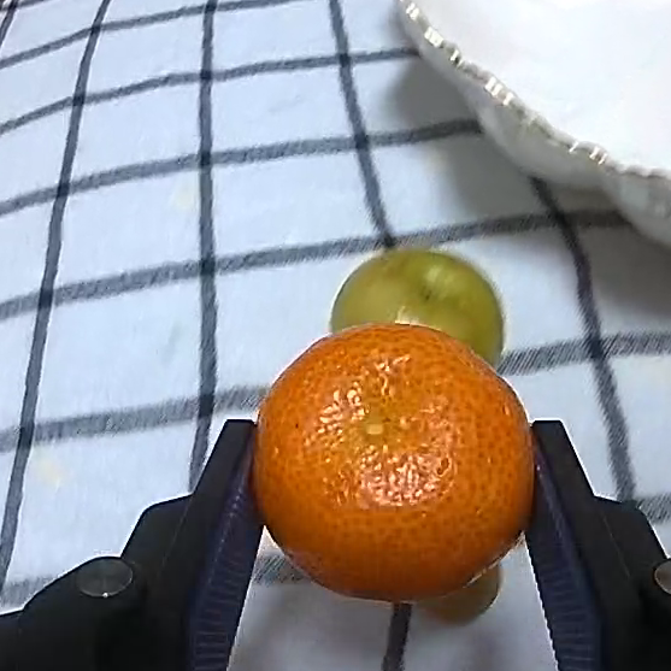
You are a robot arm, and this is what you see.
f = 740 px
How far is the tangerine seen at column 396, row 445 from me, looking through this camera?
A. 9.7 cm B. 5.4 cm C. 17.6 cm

A. 9.7 cm

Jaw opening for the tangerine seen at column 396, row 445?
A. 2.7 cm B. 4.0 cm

B. 4.0 cm

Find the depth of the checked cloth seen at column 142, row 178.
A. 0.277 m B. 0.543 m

A. 0.277 m

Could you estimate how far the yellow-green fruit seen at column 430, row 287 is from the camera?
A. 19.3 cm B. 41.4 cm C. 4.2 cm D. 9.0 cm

A. 19.3 cm

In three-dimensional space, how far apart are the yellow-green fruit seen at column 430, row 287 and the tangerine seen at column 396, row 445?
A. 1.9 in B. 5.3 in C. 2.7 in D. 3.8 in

D. 3.8 in

